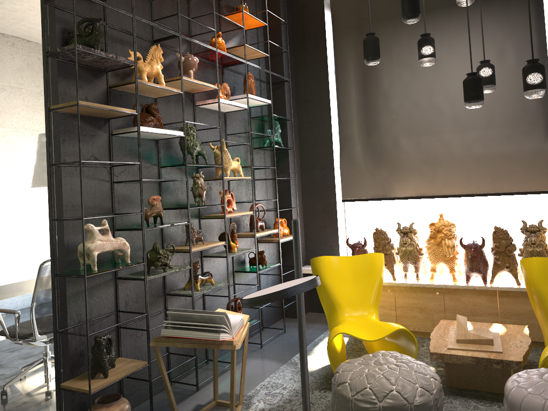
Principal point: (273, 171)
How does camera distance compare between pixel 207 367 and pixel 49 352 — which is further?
pixel 207 367

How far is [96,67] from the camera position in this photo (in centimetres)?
327

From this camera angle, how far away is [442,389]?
9.38 ft

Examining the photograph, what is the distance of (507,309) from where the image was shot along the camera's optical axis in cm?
414

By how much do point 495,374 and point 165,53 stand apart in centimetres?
347

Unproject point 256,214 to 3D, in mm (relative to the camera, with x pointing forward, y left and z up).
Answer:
(5073, 186, -468)

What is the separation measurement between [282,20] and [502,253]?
10.9ft

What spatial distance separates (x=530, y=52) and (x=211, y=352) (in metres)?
4.15

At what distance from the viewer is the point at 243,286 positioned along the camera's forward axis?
15.6ft

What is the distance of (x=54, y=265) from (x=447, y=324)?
3.02 metres

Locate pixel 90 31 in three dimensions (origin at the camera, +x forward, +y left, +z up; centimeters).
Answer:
(303, 118, 90)

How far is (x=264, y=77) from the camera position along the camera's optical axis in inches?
215

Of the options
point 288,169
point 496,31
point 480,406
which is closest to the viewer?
point 480,406

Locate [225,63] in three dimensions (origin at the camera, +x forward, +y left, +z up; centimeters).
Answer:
(461, 48, 105)

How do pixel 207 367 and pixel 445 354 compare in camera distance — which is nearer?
pixel 445 354

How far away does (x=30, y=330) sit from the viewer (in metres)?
2.78

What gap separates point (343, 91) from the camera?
5.50m

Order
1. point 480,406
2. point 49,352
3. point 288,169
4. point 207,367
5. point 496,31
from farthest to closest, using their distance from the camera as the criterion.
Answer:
point 288,169 > point 496,31 > point 207,367 > point 480,406 > point 49,352

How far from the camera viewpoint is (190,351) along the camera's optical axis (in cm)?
396

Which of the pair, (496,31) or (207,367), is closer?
(207,367)

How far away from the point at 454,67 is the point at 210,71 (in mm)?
2532

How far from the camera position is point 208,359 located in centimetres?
413

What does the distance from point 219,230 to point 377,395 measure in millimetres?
2193
